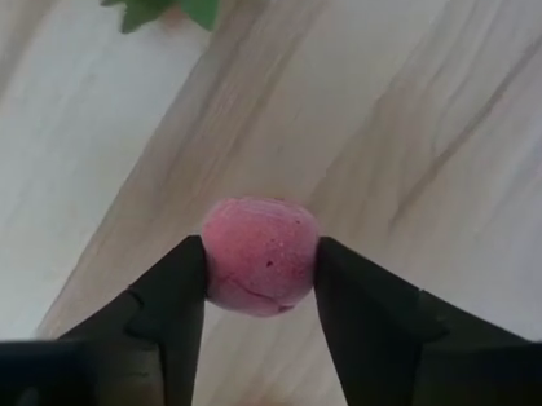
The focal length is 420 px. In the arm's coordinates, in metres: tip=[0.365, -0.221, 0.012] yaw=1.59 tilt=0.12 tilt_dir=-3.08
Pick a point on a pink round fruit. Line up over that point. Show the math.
Pink round fruit: pixel (259, 256)
Spot straight below the gripper: (264, 259)
Error right in the picture ≈ -0.003 m
Error up in the picture ≈ 0.005 m
Picture right, in the arm's axes = (cos(yaw), sin(yaw)) = (cos(1.59), sin(1.59)) = (-0.019, 1.000)
Picture up, in the arm's axes = (-sin(yaw), cos(yaw)) = (-1.000, -0.019)
Move = error right × picture right + error up × picture up = -0.003 × (-0.019, 1.000) + 0.005 × (-1.000, -0.019) = (-0.005, -0.003) m
Goal = tip + move = (0.365, -0.221) + (-0.005, -0.003) = (0.360, -0.224) m
Distance to move = √((-0.005)² + (-0.003)²) = 0.006 m
Lined up before the move (within 0.02 m)? 0.006 < 0.02, so yes
